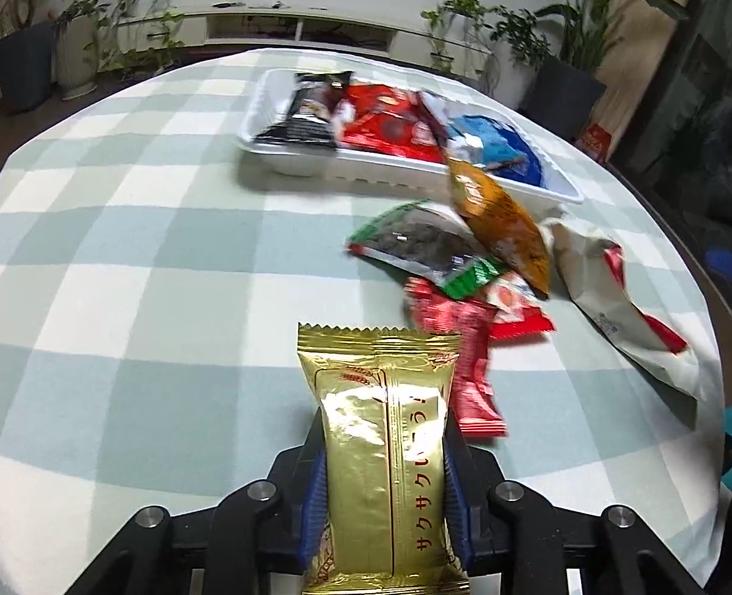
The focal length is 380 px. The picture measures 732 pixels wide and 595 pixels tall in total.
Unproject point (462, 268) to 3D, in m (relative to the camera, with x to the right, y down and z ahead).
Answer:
(0.045, -0.014, 0.171)

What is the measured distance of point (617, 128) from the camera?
6.382 feet

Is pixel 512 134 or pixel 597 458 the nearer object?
pixel 597 458

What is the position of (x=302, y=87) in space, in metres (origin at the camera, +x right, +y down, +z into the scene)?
(-0.048, -0.157, 0.248)

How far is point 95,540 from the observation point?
83mm

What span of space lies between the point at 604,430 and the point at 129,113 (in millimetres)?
454

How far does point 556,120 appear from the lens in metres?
1.89

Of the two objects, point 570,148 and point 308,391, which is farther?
point 570,148

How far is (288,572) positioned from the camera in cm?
6.2

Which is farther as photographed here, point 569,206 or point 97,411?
point 569,206

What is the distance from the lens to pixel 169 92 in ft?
1.09

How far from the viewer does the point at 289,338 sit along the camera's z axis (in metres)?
0.16

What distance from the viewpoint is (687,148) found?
5.748 ft

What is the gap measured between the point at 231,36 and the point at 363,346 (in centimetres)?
218.2

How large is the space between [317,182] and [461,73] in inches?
77.14

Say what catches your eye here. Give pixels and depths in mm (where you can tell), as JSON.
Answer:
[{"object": "orange pack", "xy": [503, 222], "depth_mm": 176}, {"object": "gold snack pack", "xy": [384, 470], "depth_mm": 94}, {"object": "checked table", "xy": [109, 298], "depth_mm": 151}, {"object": "white tray", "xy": [299, 160], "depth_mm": 223}, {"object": "green pack", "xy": [427, 243], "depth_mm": 184}, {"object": "red pack", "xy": [467, 359]}]

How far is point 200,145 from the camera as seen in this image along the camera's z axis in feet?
0.85

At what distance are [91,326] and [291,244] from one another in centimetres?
11.3
